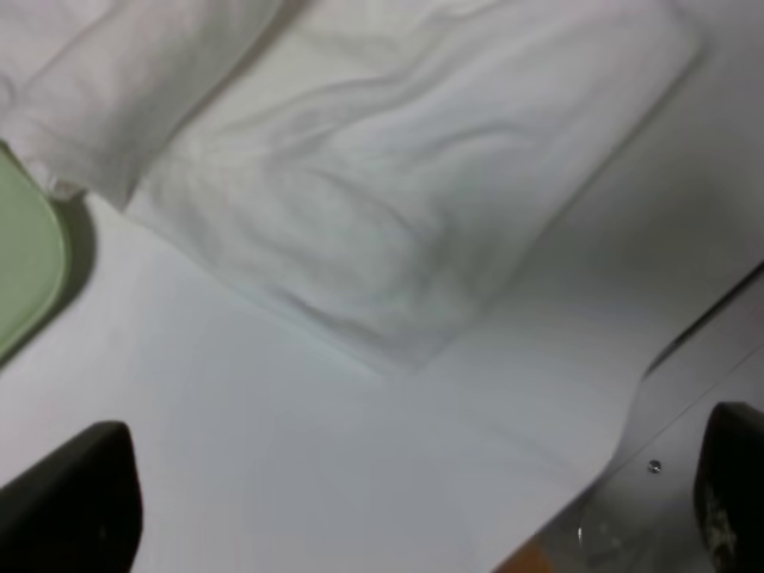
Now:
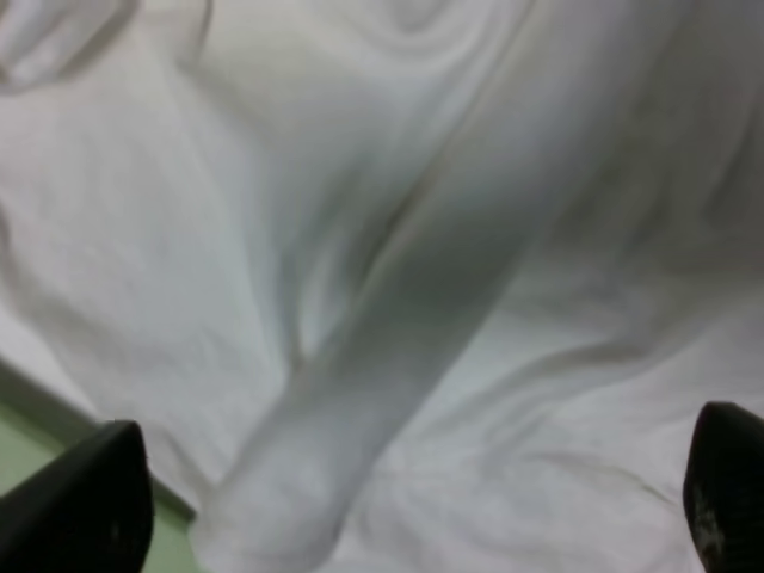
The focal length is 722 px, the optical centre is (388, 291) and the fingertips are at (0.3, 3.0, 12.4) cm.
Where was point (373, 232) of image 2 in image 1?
out of view
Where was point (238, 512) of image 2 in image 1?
[37, 94]
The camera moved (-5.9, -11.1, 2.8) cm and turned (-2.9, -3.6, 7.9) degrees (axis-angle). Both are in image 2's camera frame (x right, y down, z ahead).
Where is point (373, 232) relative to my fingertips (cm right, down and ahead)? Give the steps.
Match in image 1: out of view, so can't triangulate
Depth ≈ 22.1 cm
Right of the camera = (x - centre x) · depth / focal length = (373 - 388) · 22.1 / 722 = -0.5 cm
Down from the camera = (y - centre y) · depth / focal length = (232 - 291) · 22.1 / 722 = -1.8 cm
Offset = (right, down, depth) - fingertips = (-0.5, -1.8, 22.1) - (0.3, 3.0, 12.4) = (-0.8, -4.8, 9.7) cm
Would the fingertips close on that exact spot? no
